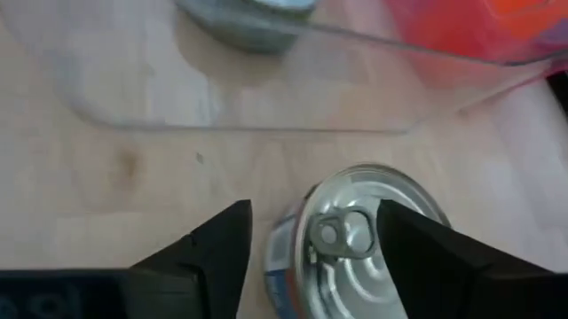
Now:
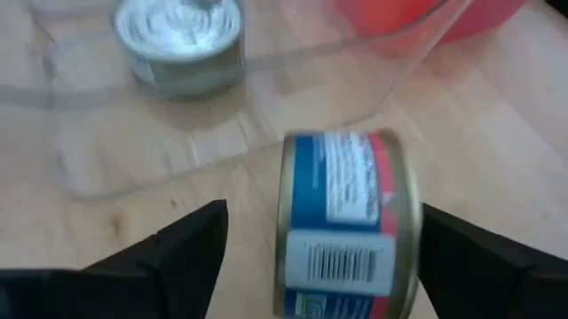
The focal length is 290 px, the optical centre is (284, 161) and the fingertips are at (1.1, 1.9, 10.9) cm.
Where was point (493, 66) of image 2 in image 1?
[501, 124]
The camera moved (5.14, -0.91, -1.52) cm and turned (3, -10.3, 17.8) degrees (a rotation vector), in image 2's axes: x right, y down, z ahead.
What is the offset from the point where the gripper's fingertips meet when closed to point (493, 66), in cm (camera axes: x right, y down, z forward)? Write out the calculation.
Match in image 1: (501, 124)
Lens distortion: small
With the camera's turn undone = (501, 124) rotated by (-3, 10.3, -17.8) degrees = (567, 51)
Disparity in x = 567 - 493 = 74 px
Pixels from centre = 567 - 284 = 283 px
Depth = (focal length * move right - pixels from centre * move ahead) / disparity = (290 * 5.14 - 283 * (-1.52)) / 74 = (1490.6 - (-430.16)) / 74 = 1920.76 / 74 = 26.0 cm
Right of the camera ~ 19.0 cm
Down from the camera ~ -8.7 cm
Offset = (right, down, depth) - fingertips = (19.0, -8.7, 26.0) - (1.1, 1.9, 10.9) = (17.9, -10.6, 15.1) cm
Between the fingers? no
